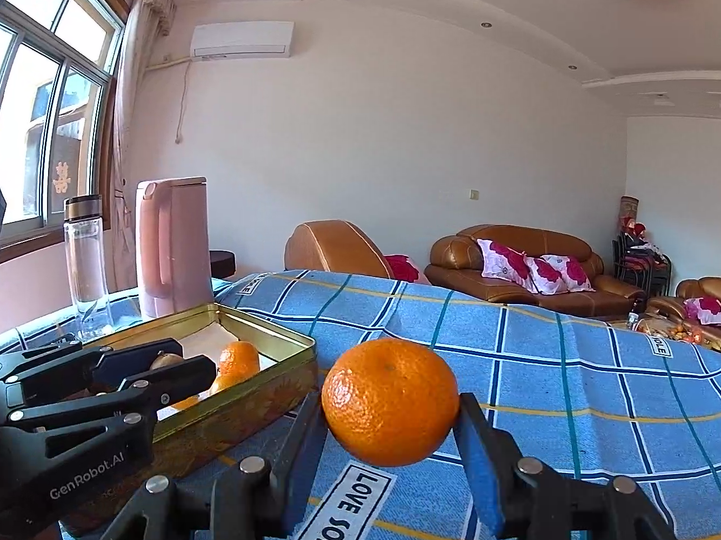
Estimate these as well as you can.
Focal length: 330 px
[request] I'm wondering whether the orange mandarin is less wide than 8 cm. (yes/no)
[reply] Yes.
[request] distance between the orange mandarin at pixel [391, 403] and the blue checked cloth at pixel [601, 376]? In cm, please.
[reply] 32.9 cm.
[request] What's the z-distance of the orange mandarin from the camera? In cm, please.
[reply] 9.6 cm.
[request] How far does the camera sit from the blue checked cloth? In cm, please.
[reply] 31.6 cm.
